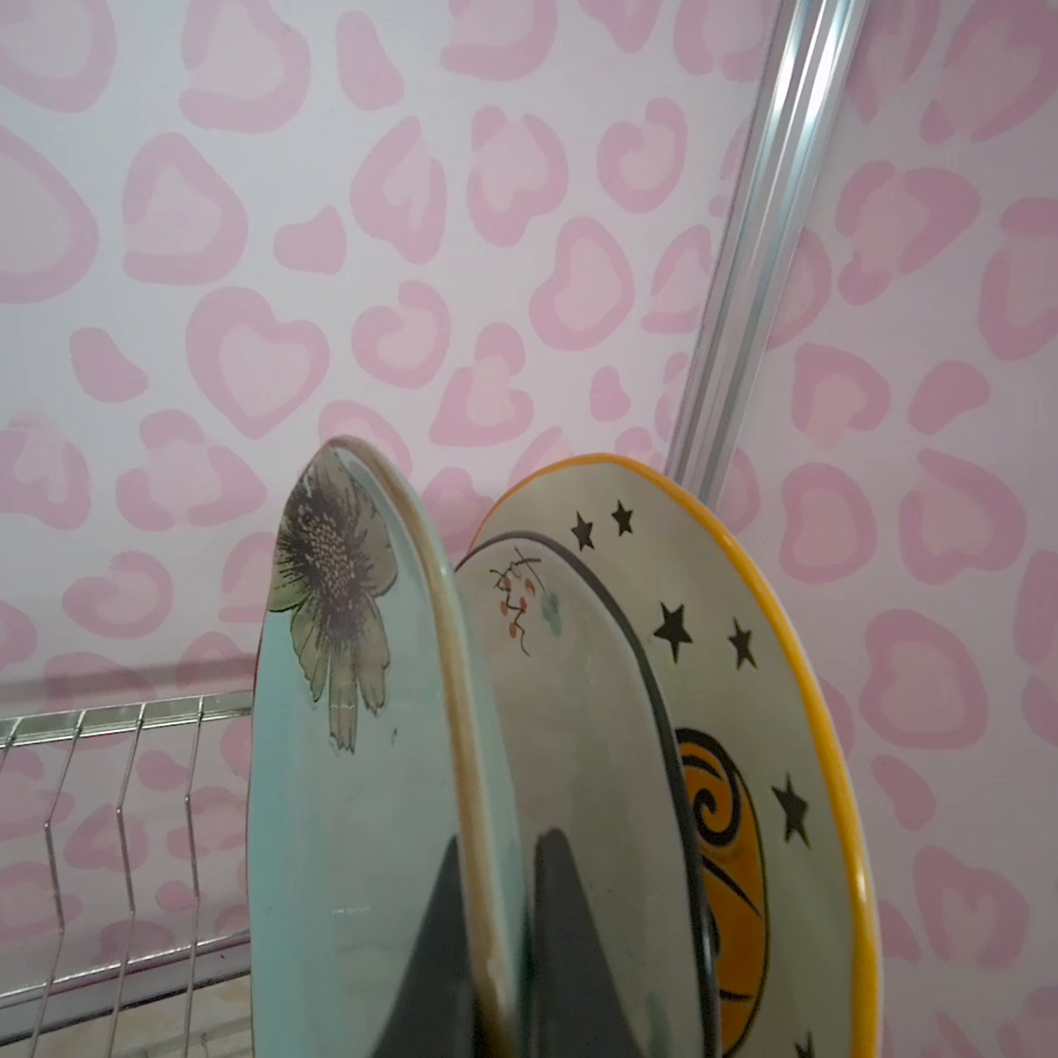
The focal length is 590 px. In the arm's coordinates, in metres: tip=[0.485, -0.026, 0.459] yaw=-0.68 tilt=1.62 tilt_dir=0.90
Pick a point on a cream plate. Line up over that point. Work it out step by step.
Cream plate: at (785, 861)
Where the gripper would land: (493, 870)
Offset right in the picture ≈ 0.065 m
Offset up in the picture ≈ 0.023 m
Picture right, in the arm's axes = (cos(yaw), sin(yaw)) = (cos(-0.68), sin(-0.68)) = (0.778, -0.629)
Picture up, in the arm's axes = (-sin(yaw), cos(yaw)) = (0.629, 0.778)
Move = offset right · picture right + offset up · picture up = 0.065 · (0.778, -0.629) + 0.023 · (0.629, 0.778) = (0.065, -0.023) m
Goal = tip + move = (0.485, -0.026) + (0.065, -0.023) = (0.550, -0.049) m
Distance to move = √(0.065² + (-0.023)²) = 0.069 m
Already lined up (within 0.02 m)? 0.069 ≥ 0.02, so no
